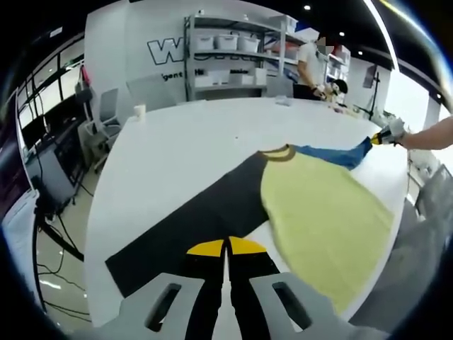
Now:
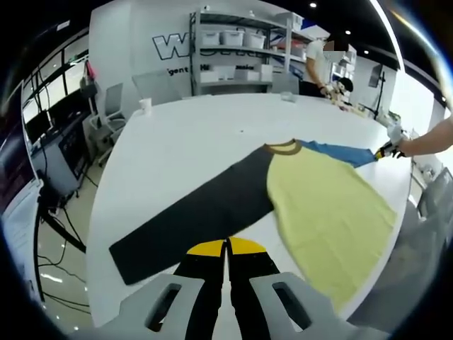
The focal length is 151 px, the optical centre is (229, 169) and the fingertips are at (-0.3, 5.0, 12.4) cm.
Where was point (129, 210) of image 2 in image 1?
[126, 218]
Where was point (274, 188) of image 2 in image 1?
[268, 196]
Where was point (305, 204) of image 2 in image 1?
[300, 211]
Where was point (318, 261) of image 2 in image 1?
[315, 268]
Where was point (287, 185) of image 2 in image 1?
[281, 193]
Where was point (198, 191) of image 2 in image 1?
[193, 201]
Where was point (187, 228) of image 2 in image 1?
[183, 239]
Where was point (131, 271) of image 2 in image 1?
[129, 282]
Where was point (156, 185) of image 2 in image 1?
[151, 195]
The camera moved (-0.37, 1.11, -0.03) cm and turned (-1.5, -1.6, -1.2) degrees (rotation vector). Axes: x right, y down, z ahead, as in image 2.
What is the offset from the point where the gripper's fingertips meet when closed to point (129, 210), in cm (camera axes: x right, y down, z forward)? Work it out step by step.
In image 1: (126, 218)
Lens distortion: too large to triangulate
Depth by eye ≈ 25.5 cm
Right of the camera ≈ -20.7 cm
Down from the camera ≈ 8.4 cm
Offset = (right, down, depth) - fingertips = (-20.7, 8.4, 25.5) - (-0.3, 5.0, 12.4) = (-20.4, 3.4, 13.1) cm
Would closing now pinch that exact spot? no
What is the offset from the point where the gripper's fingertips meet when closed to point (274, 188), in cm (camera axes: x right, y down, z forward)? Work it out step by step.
In image 1: (268, 196)
Lens distortion: small
Without the rotation = (268, 196) rotated by (1.5, 1.6, 1.2) degrees = (272, 193)
Disparity in y = 193 - 188 = 5 px, too small to triangulate
Depth by eye ≈ 30.6 cm
Right of the camera ≈ 9.4 cm
Down from the camera ≈ 4.0 cm
Offset = (right, down, depth) - fingertips = (9.4, 4.0, 30.6) - (-0.3, 5.0, 12.4) = (9.7, -1.0, 18.2) cm
Would closing now pinch that exact spot? no
